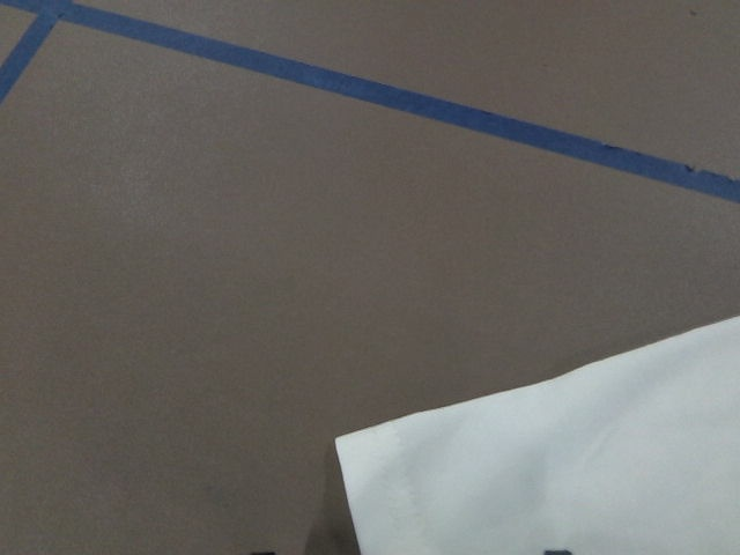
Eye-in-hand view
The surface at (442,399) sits 16.9 centimeters from the camera.
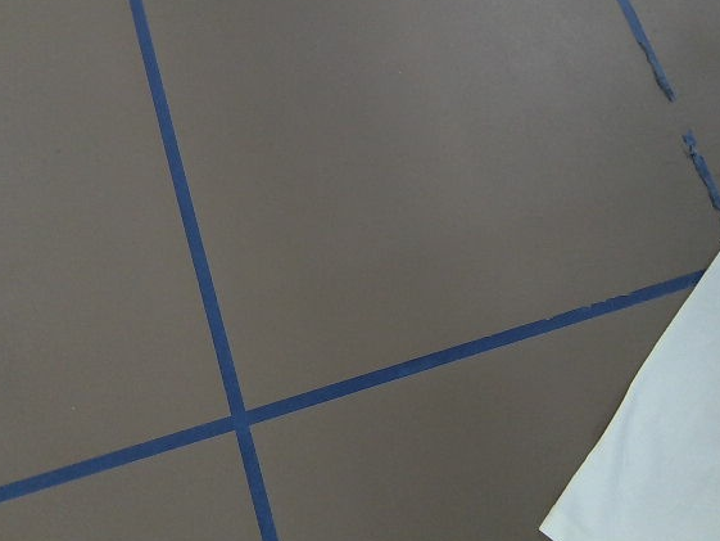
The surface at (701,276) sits 45.7 centimeters from the camera.
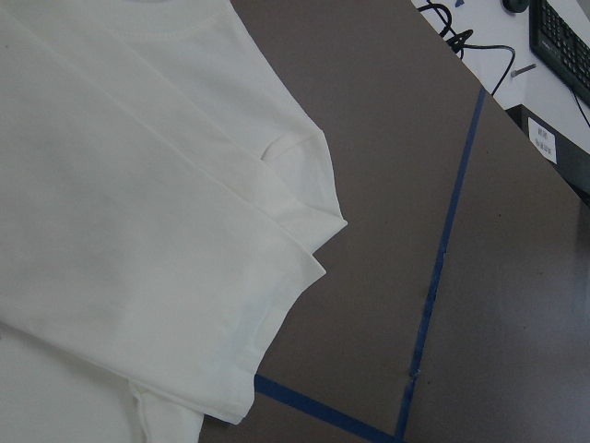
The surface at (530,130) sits 62.8 centimeters from the camera.
